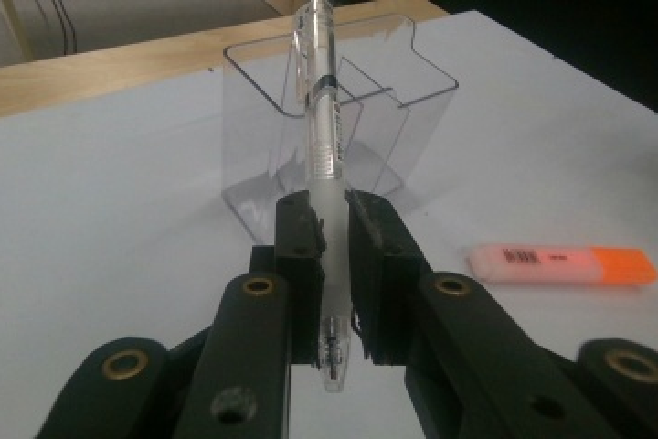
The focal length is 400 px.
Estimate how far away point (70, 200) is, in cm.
24.9
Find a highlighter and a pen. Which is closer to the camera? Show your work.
Highlighter: pixel (505, 262), depth ≈ 24.4 cm
Pen: pixel (313, 21), depth ≈ 16.4 cm
Depths: 16.4 < 24.4
Closer: pen
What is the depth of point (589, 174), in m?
0.339
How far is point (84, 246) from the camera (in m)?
0.229
